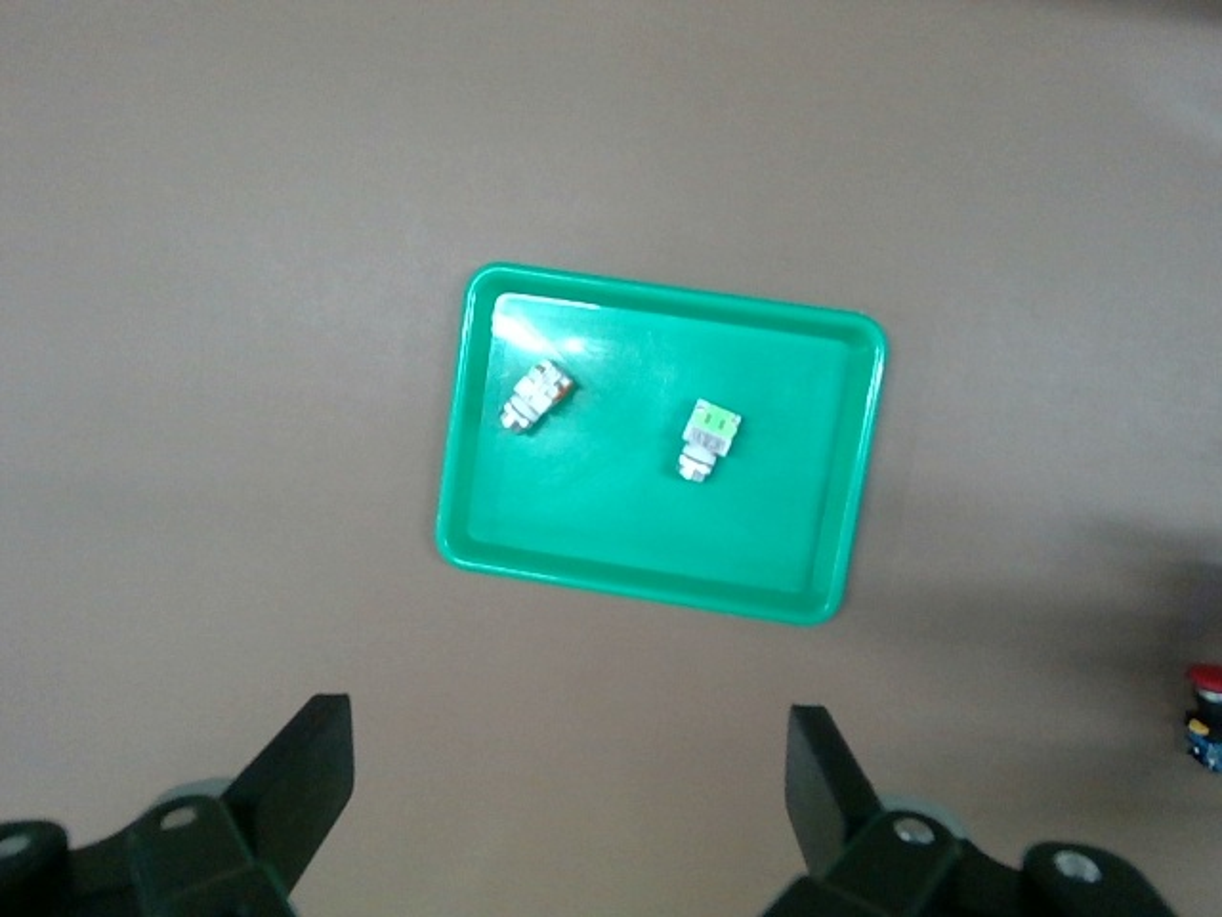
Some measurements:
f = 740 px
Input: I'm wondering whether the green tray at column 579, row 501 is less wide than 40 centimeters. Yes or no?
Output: yes
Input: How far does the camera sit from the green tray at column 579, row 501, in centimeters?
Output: 62.8 centimeters
